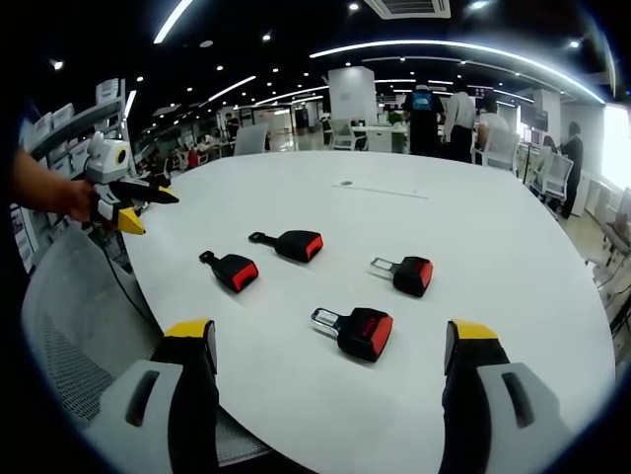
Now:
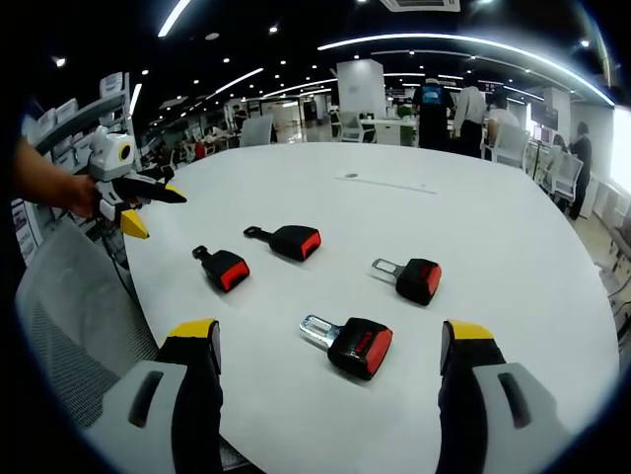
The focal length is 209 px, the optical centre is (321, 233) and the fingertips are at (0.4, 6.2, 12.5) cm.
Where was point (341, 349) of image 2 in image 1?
[349, 335]
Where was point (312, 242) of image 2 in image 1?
[315, 245]
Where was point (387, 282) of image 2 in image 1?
[385, 278]
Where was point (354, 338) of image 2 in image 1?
[359, 324]
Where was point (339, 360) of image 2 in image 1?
[347, 346]
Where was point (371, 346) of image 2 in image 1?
[375, 330]
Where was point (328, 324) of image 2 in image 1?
[336, 315]
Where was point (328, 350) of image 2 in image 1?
[337, 337]
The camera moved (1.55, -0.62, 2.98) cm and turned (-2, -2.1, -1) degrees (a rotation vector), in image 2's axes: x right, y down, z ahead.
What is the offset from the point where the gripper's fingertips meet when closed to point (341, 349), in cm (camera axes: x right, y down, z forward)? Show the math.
Same point in image 1: (349, 335)
Lens distortion: too large to triangulate
Depth by eye ~ 15.7 cm
Right of the camera ~ 1.7 cm
Down from the camera ~ 9.9 cm
From the fingertips = (right, down, depth) - fingertips = (1.7, 9.9, 15.7) - (0.4, 6.2, 12.5) = (1.3, 3.7, 3.2) cm
Would the fingertips close on that exact spot? no
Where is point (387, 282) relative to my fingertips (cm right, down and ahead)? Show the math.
Same point in image 1: (385, 278)
Lens distortion: small
Without the rotation = (385, 278) rotated by (2, 2.1, 1) degrees = (392, 272)
Shift in y = 272 - 282 = -10 px
Pixels from centre = 272 - 233 = 39 px
Depth = (focal length * move down - pixels from centre * move ahead) / shift = (209 * (-0.62) - 39 * 2.98) / (-10) = (-129.58 - 116.22) / (-10) = -245.8 / (-10) = 24.6 cm
Right of the camera ~ 8.2 cm
Down from the camera ~ 6.2 cm
From the fingertips = (right, down, depth) - fingertips = (8.2, 6.2, 24.6) - (0.4, 6.2, 12.5) = (7.8, 0.0, 12.1) cm
Would the fingertips close on that exact spot? no
